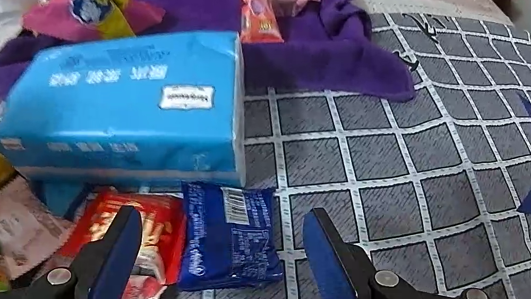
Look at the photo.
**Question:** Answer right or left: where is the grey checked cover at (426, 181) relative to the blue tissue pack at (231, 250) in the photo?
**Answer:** right

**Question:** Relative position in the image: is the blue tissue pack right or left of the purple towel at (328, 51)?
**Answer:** left

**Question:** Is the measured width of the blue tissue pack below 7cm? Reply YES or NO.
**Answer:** YES

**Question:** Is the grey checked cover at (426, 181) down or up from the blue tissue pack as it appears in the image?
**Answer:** up

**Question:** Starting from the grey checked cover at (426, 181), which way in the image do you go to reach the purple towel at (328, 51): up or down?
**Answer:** up

